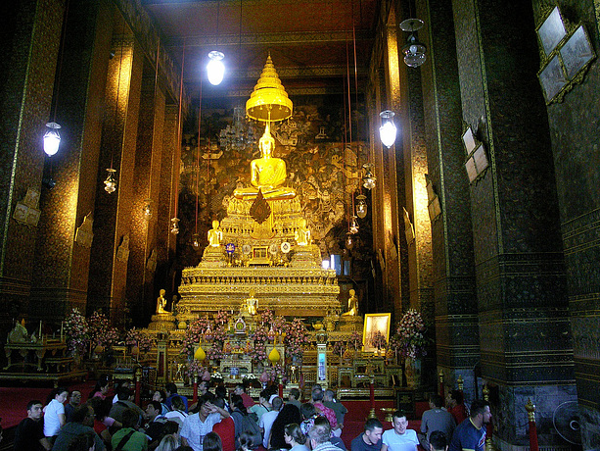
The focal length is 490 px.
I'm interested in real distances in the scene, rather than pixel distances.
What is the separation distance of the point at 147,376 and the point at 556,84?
7.10 meters

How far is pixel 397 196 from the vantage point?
1107 centimetres

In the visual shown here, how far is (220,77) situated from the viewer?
25.1 ft

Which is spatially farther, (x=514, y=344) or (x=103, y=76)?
(x=103, y=76)

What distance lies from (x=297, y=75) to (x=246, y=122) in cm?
259

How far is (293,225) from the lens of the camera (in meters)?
15.2

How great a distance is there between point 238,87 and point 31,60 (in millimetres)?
11160

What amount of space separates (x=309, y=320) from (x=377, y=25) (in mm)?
9356

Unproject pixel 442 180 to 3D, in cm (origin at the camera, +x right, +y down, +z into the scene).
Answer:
(212, -66, 729)

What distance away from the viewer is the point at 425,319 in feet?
27.8

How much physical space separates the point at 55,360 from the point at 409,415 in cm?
558

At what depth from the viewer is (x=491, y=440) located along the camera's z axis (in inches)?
188

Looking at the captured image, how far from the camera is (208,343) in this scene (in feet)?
28.0

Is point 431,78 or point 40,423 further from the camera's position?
point 431,78

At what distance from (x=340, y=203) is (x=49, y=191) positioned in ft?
32.5

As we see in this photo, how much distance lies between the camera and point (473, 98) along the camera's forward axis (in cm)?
583

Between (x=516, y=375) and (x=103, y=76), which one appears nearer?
(x=516, y=375)

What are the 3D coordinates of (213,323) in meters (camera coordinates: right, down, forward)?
(-1.74, 1.97, 9.98)

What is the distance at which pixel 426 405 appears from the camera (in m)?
7.30

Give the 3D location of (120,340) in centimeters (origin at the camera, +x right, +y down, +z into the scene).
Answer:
(-413, 266, 1143)

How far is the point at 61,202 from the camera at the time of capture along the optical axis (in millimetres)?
9997

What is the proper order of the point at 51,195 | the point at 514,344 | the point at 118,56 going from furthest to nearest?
1. the point at 118,56
2. the point at 51,195
3. the point at 514,344

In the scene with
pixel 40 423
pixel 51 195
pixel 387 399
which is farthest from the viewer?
pixel 51 195
